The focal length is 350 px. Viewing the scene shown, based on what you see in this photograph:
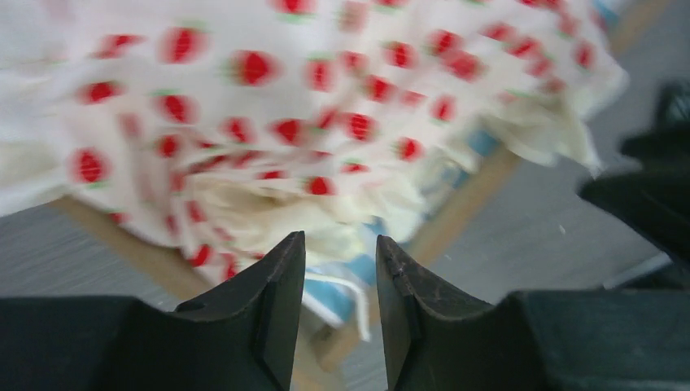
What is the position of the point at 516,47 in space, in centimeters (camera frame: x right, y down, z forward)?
(10.6, -9.3, 21.6)

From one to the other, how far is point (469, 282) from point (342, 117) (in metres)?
0.324

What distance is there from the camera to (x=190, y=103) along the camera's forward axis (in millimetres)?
168

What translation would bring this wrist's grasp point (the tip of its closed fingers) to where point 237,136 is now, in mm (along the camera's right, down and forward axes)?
(-54, -50, 35)

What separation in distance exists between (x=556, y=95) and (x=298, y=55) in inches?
7.99

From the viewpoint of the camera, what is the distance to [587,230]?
0.456m

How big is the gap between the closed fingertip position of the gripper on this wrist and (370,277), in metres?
0.177

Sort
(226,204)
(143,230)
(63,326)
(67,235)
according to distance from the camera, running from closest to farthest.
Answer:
(63,326) → (143,230) → (226,204) → (67,235)

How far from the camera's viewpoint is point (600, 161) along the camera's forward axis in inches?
17.57

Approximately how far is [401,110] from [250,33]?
10.1cm

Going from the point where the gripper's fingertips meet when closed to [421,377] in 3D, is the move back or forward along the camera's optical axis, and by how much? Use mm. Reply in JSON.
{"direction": "back", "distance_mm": 84}

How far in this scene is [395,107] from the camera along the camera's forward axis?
0.702ft

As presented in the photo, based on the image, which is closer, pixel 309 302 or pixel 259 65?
pixel 259 65

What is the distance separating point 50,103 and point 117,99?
27 millimetres

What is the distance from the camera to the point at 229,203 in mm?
237

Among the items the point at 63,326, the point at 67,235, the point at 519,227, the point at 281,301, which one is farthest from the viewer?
the point at 519,227

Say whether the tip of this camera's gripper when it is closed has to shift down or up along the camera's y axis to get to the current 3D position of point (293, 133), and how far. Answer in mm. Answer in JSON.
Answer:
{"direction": "up", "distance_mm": 52}

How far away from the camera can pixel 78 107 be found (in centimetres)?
16.7

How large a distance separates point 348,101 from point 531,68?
0.126 m

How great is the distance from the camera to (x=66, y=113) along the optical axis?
6.49 inches

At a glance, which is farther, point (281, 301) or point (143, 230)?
point (143, 230)

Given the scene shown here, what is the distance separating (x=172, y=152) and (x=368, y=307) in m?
0.189

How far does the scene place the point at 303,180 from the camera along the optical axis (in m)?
0.225

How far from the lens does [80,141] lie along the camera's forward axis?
170 millimetres

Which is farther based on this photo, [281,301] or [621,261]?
[621,261]

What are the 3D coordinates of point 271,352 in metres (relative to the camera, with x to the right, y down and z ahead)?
(-0.017, 0.035, 0.079)

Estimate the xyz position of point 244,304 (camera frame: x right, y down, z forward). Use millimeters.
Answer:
(-20, 21, 70)
